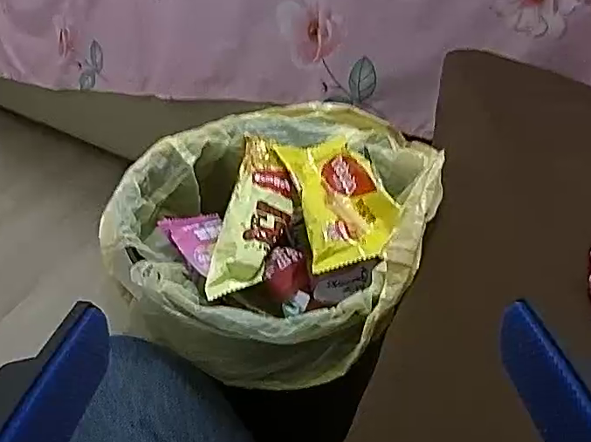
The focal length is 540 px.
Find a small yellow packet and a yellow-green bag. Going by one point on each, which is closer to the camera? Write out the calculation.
Small yellow packet: at (348, 211), depth ~ 35.7 cm
Yellow-green bag: at (188, 172), depth ~ 41.2 cm
Depths: 35.7 < 41.2
Closer: small yellow packet
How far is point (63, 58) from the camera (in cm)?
108.1
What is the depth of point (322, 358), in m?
0.30
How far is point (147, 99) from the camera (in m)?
1.02
